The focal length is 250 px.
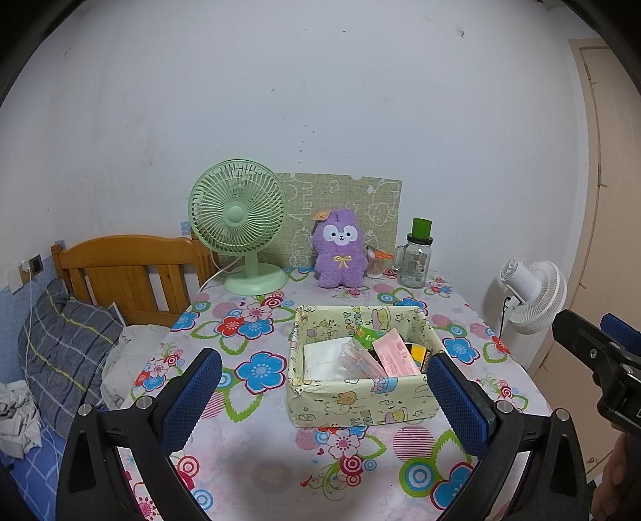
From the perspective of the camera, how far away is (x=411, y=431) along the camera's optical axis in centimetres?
26.7

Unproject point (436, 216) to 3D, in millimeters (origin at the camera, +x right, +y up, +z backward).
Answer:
(365, 204, -717)

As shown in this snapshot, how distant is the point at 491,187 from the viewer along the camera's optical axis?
67.3 centimetres

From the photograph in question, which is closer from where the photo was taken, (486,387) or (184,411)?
(184,411)

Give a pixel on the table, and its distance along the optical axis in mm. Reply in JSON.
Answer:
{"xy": [257, 473], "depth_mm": 211}

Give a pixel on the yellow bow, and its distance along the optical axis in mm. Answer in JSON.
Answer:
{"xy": [342, 258], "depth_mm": 622}

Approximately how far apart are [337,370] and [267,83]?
2.394 feet

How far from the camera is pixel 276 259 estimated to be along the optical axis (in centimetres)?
75.3

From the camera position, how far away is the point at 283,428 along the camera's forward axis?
276 millimetres

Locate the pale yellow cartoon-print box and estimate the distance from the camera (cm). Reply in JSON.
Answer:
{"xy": [352, 404], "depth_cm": 24.5}

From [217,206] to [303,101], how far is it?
397 mm

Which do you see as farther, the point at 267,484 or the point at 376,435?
the point at 376,435

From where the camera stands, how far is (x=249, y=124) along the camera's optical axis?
57.5 centimetres

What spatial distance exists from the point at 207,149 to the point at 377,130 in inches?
19.62

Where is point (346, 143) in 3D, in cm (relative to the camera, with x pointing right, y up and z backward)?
(6.6, 38.4, -61.8)

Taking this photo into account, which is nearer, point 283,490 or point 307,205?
point 283,490

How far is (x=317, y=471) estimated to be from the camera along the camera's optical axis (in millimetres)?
220

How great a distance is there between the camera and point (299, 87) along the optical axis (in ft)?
1.762

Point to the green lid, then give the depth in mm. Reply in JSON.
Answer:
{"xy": [421, 229], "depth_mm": 594}

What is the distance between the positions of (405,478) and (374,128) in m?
0.773

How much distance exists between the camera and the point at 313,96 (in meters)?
0.551

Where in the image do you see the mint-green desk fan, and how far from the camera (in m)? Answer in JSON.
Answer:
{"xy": [238, 224], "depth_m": 0.473}
